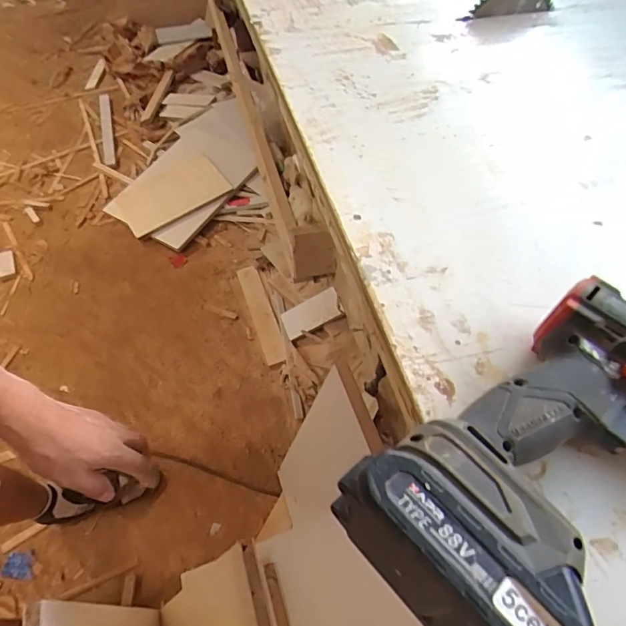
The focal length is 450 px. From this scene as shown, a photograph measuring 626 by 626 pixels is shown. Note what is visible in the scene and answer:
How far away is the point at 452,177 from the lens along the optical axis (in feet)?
1.422

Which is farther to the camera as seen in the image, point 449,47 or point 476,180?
point 449,47

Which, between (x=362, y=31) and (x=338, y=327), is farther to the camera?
(x=338, y=327)

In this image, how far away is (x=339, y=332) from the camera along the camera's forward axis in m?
1.184

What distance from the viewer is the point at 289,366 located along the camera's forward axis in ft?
3.797

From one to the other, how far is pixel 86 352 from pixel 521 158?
1177 millimetres

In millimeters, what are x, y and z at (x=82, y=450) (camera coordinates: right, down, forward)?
(-208, 124, 405)

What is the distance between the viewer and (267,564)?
505 millimetres

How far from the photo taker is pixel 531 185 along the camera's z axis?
0.428 m

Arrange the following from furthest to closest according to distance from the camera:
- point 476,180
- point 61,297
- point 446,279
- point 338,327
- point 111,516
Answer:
point 61,297, point 338,327, point 111,516, point 476,180, point 446,279

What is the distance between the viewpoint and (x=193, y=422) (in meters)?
1.116

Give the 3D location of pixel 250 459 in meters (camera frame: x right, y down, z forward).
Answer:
(-0.147, 0.346, 1.060)

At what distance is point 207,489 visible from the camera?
100.9cm

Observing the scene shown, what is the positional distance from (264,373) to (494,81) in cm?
83.9

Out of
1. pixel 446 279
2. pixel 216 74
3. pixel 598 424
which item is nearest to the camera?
pixel 598 424

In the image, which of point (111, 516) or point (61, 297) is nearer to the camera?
point (111, 516)

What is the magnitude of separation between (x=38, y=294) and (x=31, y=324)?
3.59 inches

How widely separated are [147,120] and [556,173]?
70.38 inches

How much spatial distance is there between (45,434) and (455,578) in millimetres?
351

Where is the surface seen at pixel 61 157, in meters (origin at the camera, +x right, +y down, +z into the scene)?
(-0.969, -0.599, 1.728)

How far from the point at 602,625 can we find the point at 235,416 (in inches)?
37.74

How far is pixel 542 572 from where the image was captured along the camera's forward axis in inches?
7.00

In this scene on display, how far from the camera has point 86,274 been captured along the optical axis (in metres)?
1.376
